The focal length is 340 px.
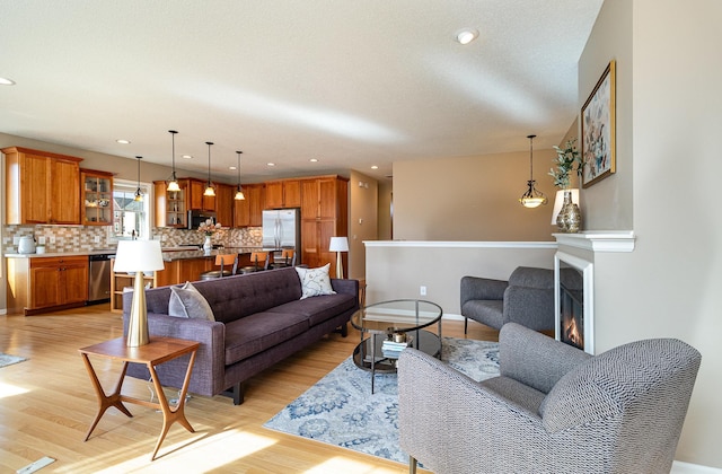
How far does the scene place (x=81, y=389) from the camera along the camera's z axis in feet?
8.60

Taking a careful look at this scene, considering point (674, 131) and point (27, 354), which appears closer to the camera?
point (674, 131)

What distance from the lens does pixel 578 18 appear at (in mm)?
2285

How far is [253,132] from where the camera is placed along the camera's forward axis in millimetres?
4754

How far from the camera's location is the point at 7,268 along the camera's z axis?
16.4 ft

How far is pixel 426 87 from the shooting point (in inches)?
131

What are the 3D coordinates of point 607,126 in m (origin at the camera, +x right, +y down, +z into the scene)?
(1.43, -0.64, 1.98)

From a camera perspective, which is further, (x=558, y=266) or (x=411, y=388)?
(x=558, y=266)

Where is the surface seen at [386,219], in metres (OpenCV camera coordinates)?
(0.73, -0.50, 9.77)

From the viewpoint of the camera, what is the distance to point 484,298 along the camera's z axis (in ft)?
13.1

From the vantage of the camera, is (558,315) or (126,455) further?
(558,315)

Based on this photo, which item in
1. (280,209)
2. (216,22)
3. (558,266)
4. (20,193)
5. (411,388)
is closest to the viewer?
(411,388)

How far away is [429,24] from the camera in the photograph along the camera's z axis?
7.66 feet

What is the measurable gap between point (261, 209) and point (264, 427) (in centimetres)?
647

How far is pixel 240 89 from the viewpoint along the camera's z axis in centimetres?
332

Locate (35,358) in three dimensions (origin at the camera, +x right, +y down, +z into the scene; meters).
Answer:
(-3.11, 1.16, 3.27)

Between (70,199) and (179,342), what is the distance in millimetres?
5087

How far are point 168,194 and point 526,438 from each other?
770 cm

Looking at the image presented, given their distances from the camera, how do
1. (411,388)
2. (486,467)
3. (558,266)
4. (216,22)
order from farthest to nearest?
(558,266), (216,22), (411,388), (486,467)

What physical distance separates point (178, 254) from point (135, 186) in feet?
8.67

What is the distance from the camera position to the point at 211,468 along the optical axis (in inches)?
68.9

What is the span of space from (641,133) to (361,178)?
669 centimetres

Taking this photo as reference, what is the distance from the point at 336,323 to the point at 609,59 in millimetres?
3111
